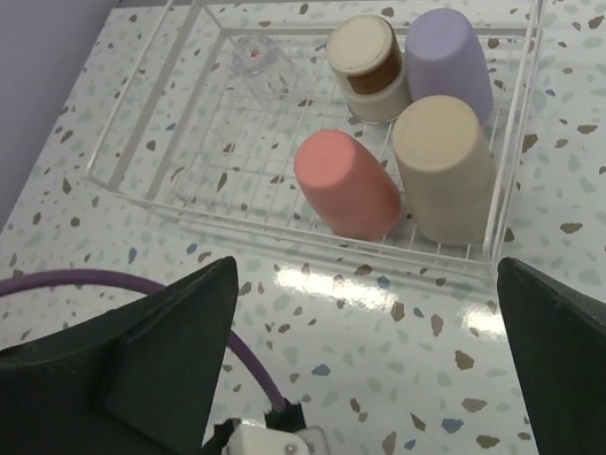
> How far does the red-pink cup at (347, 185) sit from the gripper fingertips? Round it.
About 8 inches straight-line.
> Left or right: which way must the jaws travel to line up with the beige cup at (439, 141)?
From what I can see, right.
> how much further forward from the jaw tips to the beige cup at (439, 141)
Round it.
Estimated 6 inches.
